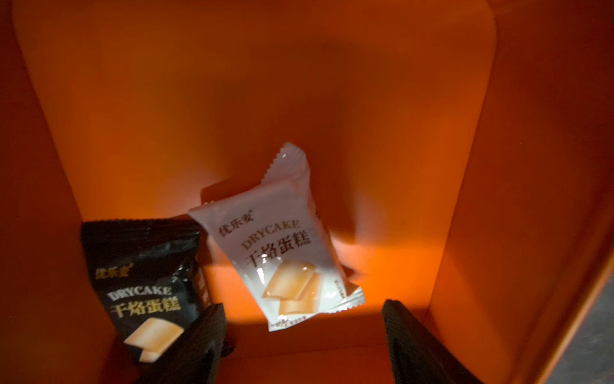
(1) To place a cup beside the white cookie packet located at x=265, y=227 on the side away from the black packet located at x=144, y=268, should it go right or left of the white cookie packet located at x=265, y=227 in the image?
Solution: Right
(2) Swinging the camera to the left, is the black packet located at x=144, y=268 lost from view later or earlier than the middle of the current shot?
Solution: Later
